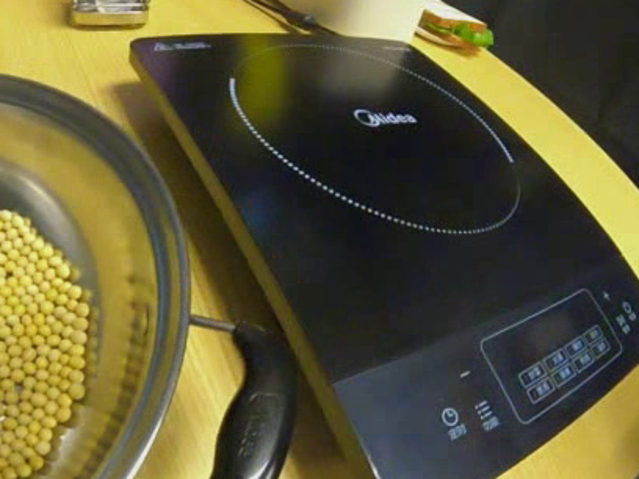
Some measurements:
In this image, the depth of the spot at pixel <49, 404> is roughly 6.6 in.
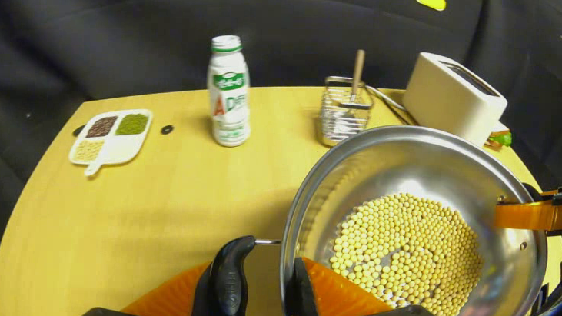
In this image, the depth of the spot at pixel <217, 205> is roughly 12.8 in.
